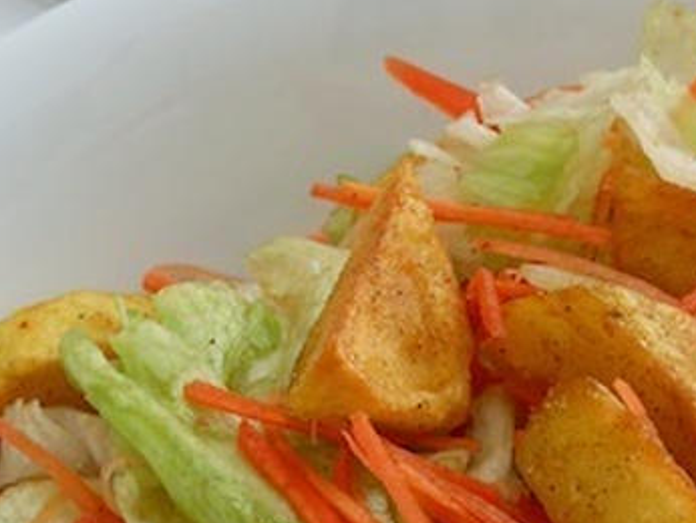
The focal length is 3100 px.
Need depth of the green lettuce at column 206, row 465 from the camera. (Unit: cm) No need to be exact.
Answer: Around 45 centimeters.
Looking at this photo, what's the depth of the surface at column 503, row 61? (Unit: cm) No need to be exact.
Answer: Around 55 centimeters.
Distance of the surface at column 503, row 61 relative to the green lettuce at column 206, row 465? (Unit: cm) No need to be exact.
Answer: Around 13 centimeters.
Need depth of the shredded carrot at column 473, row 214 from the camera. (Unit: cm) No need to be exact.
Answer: Around 49 centimeters.
